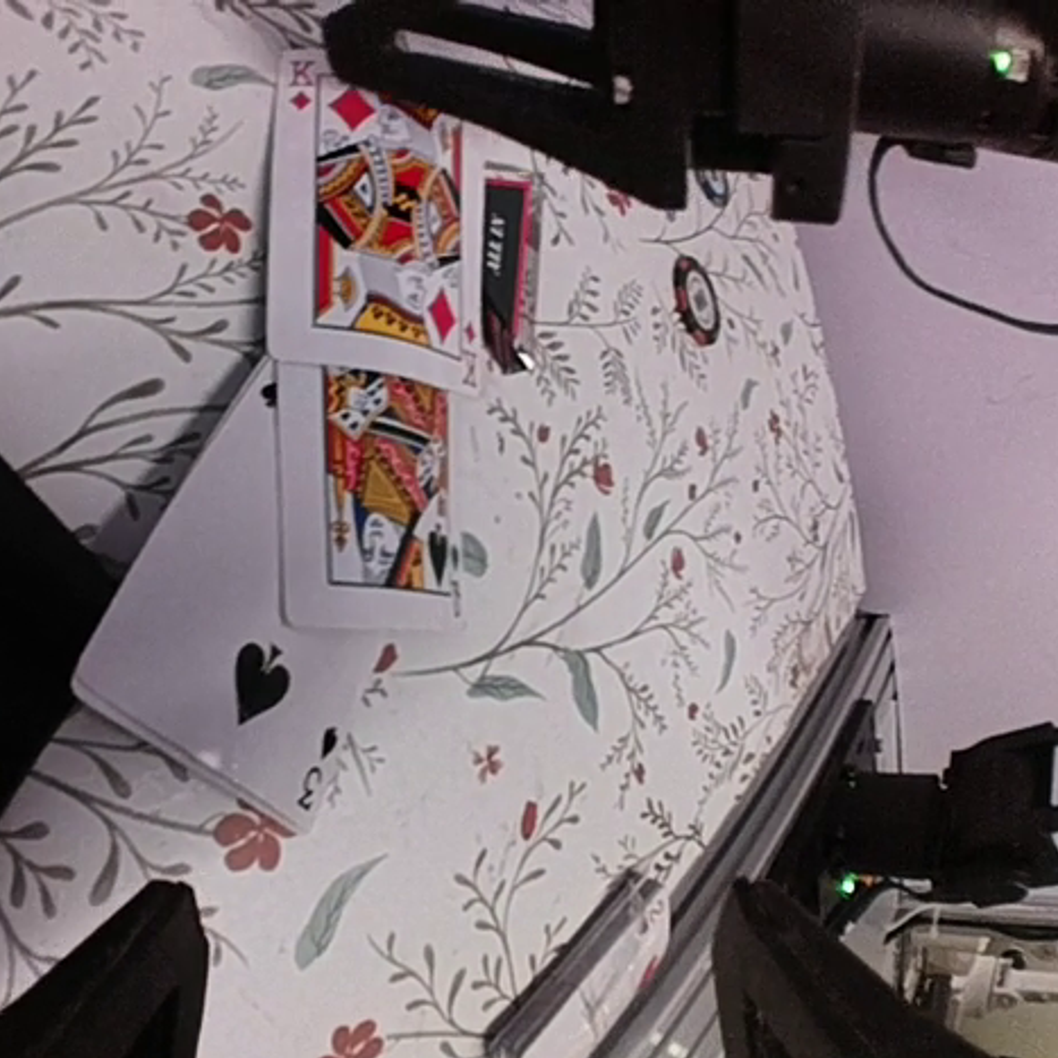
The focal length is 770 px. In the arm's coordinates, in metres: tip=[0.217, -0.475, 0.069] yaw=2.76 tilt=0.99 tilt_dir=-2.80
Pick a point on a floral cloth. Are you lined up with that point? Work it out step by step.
Floral cloth: at (28, 175)
Going straight down, the gripper lands at: (216, 839)
Gap right in the image ≈ -0.049 m
Gap up in the image ≈ 0.118 m
Image right, in the arm's axes = (cos(yaw), sin(yaw)) = (cos(2.76), sin(2.76)) = (-0.928, 0.372)
Image up, in the arm's axes = (-sin(yaw), cos(yaw)) = (-0.372, -0.928)
Move = gap right × image right + gap up × image up = -0.049 × (-0.928, 0.372) + 0.118 × (-0.372, -0.928) = (0.002, -0.128) m
Goal = tip + move = (0.217, -0.475) + (0.002, -0.128) = (0.219, -0.603) m
Distance to move = √(0.002² + (-0.128)²) = 0.128 m
Lined up (within 0.02 m)? 0.128 ≥ 0.02, so no
